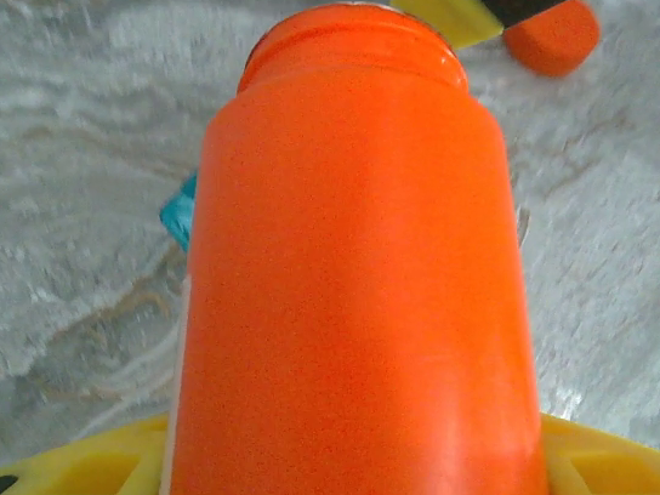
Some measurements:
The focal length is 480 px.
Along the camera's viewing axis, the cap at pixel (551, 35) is 10.2in out.
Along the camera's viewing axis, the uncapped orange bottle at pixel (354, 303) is 2.2in out.
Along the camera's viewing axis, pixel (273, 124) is 2.6in out.
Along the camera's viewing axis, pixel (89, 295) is 7.4in out.
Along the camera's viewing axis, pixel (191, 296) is 2.6in out.
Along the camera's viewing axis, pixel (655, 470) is 2.4in out.
